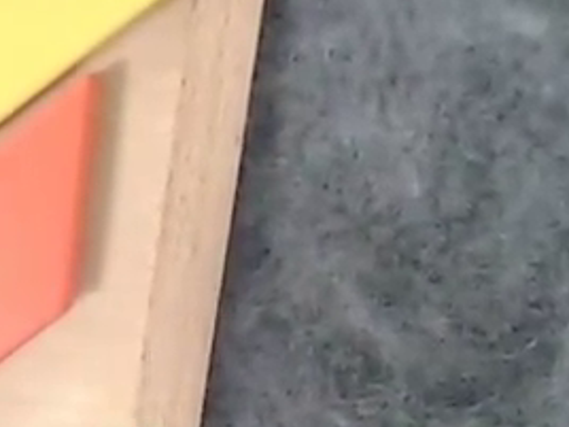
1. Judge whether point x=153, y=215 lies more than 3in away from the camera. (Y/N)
Y
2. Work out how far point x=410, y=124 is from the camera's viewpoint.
approximately 0.158m
